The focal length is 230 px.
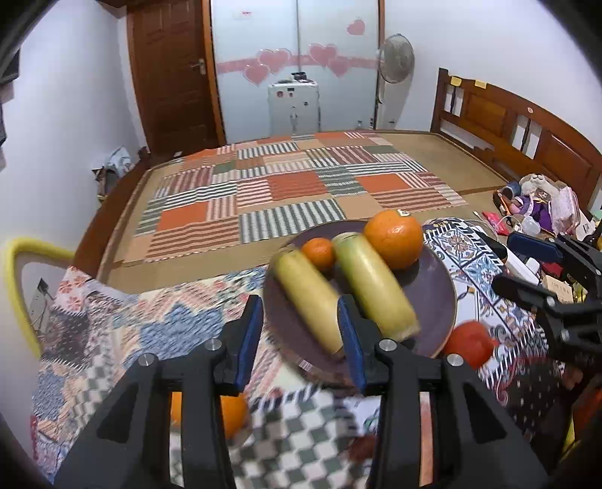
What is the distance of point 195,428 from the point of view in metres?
0.04

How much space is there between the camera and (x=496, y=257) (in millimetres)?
252

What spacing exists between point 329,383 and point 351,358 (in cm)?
11.6

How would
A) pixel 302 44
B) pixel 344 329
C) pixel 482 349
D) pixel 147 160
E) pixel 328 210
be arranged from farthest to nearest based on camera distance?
pixel 302 44, pixel 147 160, pixel 328 210, pixel 482 349, pixel 344 329

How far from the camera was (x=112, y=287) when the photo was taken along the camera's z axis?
457 millimetres

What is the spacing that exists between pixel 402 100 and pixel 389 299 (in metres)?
2.08

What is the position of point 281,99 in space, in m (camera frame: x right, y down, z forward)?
(-0.139, -1.001, 1.397)

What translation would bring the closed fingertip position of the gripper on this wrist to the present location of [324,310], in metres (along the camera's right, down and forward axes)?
(0.018, 0.018, 0.044)

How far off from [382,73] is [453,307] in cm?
174.0

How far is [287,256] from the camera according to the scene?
0.694ft

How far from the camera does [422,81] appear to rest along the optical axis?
1.29 metres

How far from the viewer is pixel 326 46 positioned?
1424mm

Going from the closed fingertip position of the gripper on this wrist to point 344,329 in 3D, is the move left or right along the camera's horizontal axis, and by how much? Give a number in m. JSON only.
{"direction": "right", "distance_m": 0.019}

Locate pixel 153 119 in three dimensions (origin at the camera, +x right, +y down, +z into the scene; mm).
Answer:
(-1608, -1346, 1869)

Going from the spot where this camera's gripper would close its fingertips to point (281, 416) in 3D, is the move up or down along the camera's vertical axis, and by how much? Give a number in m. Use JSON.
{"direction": "down", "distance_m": 0.105}

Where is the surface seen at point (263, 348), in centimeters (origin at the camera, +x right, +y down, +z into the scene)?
(-3.5, 9.7, 19.5)

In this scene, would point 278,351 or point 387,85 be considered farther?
point 387,85

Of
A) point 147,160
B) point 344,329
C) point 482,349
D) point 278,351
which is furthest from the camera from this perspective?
point 147,160

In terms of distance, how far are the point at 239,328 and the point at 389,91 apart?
2.12 meters

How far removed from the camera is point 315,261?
22.8cm

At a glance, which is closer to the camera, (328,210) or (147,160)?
(328,210)

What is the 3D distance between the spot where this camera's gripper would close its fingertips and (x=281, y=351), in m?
0.09

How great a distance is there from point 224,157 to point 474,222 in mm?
1056

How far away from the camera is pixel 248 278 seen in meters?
0.26

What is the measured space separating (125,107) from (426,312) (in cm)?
280.2

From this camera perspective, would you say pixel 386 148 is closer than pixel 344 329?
No

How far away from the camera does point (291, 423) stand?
0.465 feet
